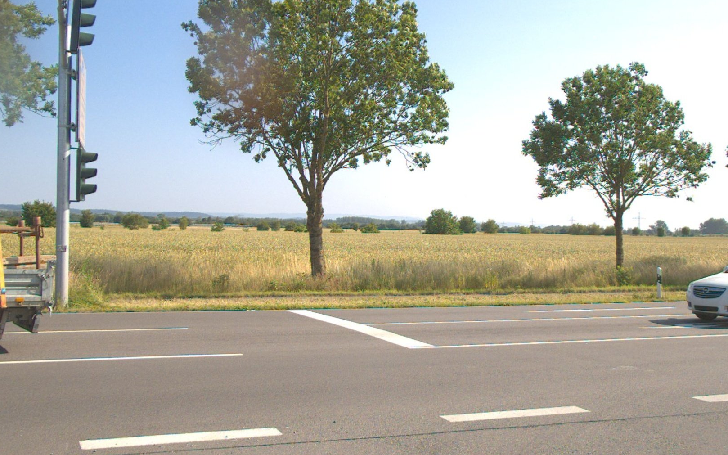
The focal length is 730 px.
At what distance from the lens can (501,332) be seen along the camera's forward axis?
12.8 m

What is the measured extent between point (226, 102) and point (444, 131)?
791 cm

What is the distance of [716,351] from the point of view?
10.9 metres

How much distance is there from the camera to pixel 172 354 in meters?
9.81

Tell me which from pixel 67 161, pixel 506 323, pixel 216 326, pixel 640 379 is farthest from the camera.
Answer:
pixel 67 161

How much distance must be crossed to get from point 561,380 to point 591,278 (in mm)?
25455

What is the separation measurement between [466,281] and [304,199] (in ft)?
25.0

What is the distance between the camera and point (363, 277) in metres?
28.7

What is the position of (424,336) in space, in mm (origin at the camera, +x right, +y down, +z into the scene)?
(1009, 1757, 12226)

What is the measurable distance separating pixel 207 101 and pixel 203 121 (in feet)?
5.97

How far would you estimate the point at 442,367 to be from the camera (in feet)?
29.6

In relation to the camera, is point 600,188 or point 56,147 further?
point 600,188

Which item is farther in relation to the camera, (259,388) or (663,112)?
(663,112)

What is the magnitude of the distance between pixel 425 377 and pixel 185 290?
60.4 feet

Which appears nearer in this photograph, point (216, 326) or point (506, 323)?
point (216, 326)

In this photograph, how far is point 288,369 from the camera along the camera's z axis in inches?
346

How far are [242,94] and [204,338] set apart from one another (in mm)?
18371

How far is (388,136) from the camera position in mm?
26898

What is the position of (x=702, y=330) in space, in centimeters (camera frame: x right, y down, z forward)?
(646, 187, 1381)

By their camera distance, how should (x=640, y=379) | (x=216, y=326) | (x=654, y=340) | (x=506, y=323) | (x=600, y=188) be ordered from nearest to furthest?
(x=640, y=379), (x=654, y=340), (x=216, y=326), (x=506, y=323), (x=600, y=188)

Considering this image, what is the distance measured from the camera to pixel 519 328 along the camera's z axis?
534 inches

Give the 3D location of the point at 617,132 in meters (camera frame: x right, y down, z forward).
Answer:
(11.22, -4.02, 32.13)

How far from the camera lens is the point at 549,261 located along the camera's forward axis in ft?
125
